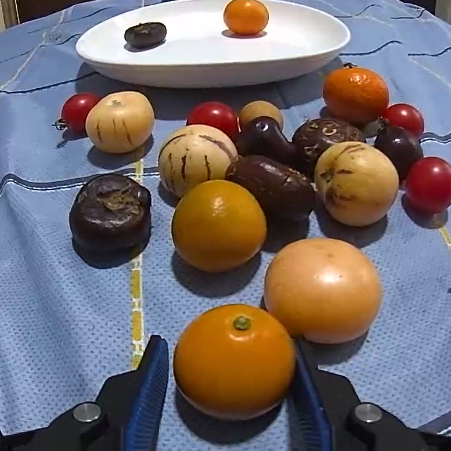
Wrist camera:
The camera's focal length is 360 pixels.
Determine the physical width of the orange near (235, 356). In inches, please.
1.4 in
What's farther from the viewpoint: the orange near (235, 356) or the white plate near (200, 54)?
the white plate
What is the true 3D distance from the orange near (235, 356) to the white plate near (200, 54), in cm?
29.3 cm
